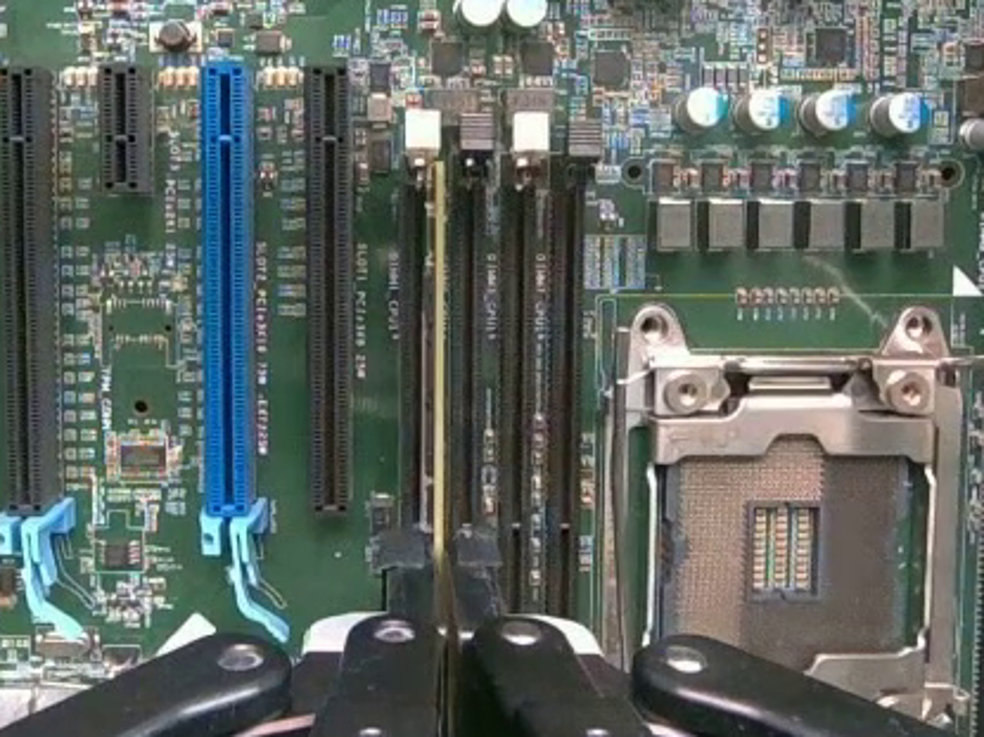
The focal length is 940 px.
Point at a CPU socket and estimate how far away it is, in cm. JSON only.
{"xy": [783, 532], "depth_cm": 19.6}
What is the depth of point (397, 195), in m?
0.194
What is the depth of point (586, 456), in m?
0.196
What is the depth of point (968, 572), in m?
0.199
